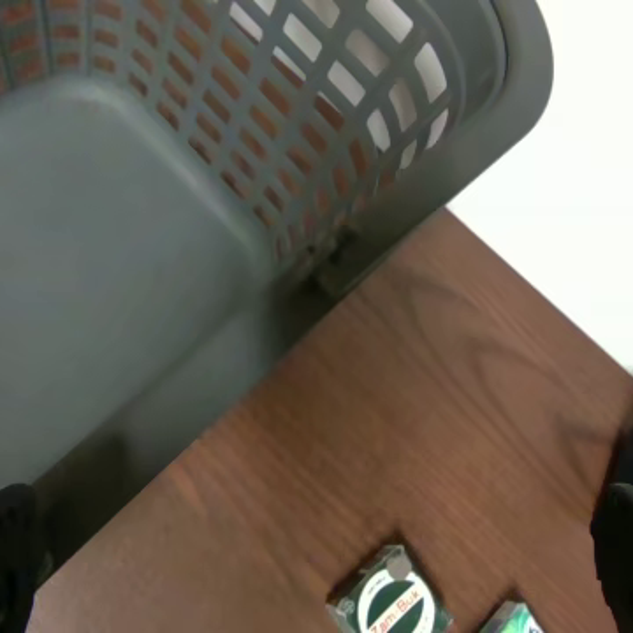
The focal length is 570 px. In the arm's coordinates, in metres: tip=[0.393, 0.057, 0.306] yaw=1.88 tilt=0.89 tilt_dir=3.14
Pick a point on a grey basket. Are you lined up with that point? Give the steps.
Grey basket: at (30, 282)
Going straight down, the gripper lands at: (138, 537)
Gap right in the picture ≈ -0.086 m
Gap up in the picture ≈ 0.150 m
Picture right, in the arm's axes = (cos(yaw), sin(yaw)) = (cos(1.88), sin(1.88)) = (-0.304, 0.953)
Picture up, in the arm's axes = (-sin(yaw), cos(yaw)) = (-0.953, -0.304)
Move = gap right * picture right + gap up * picture up = -0.086 * (-0.304, 0.953) + 0.150 * (-0.953, -0.304) = (-0.117, -0.128) m
New position = tip + move = (0.393, 0.057) + (-0.117, -0.128) = (0.276, -0.071) m
Distance to move = sqrt((-0.117)^2 + (-0.128)^2) = 0.173 m
Lined up (within 0.02 m)? 0.173 >= 0.02, so no
